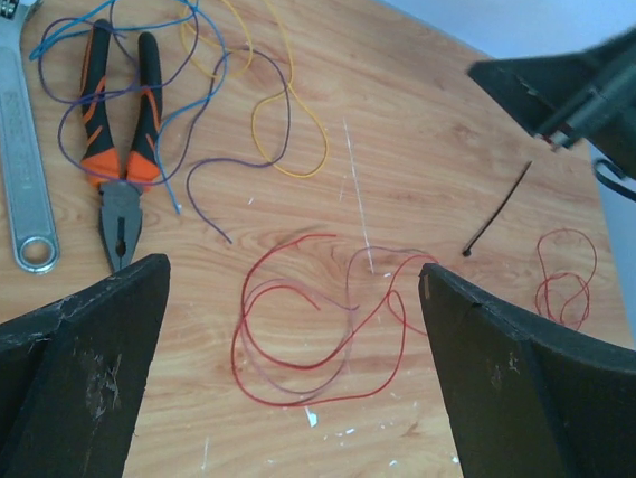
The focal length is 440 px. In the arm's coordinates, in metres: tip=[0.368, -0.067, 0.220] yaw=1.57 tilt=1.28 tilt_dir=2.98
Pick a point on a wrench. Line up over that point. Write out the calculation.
Wrench: pixel (0, 2)
Going straight down, the gripper lands at: (154, 323)
Gap right in the picture ≈ -0.143 m
Gap up in the picture ≈ 0.206 m
Picture right, in the arm's axes = (cos(yaw), sin(yaw)) = (cos(1.57), sin(1.57)) = (0.001, 1.000)
Picture up, in the arm's axes = (-sin(yaw), cos(yaw)) = (-1.000, 0.001)
Move = gap right × picture right + gap up × picture up = -0.143 × (0.001, 1.000) + 0.206 × (-1.000, 0.001) = (-0.206, -0.143) m
New position = tip + move = (0.368, -0.067) + (-0.206, -0.143) = (0.162, -0.210) m
Length of the move = √((-0.206)² + (-0.143)²) = 0.251 m
Lined up to begin with (within 0.02 m)? 0.251 ≥ 0.02, so no
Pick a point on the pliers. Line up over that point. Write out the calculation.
Pliers: pixel (120, 215)
Going straight down, the gripper lands at: (154, 323)
Gap right in the picture ≈ -0.038 m
Gap up in the picture ≈ 0.070 m
Picture right, in the arm's axes = (cos(yaw), sin(yaw)) = (cos(1.57), sin(1.57)) = (0.001, 1.000)
Picture up, in the arm's axes = (-sin(yaw), cos(yaw)) = (-1.000, 0.001)
Move = gap right × picture right + gap up × picture up = -0.038 × (0.001, 1.000) + 0.070 × (-1.000, 0.001) = (-0.070, -0.038) m
New position = tip + move = (0.368, -0.067) + (-0.070, -0.038) = (0.298, -0.105) m
Length of the move = √((-0.070)² + (-0.038)²) = 0.080 m
Lined up to begin with (within 0.02 m)? 0.080 ≥ 0.02, so no
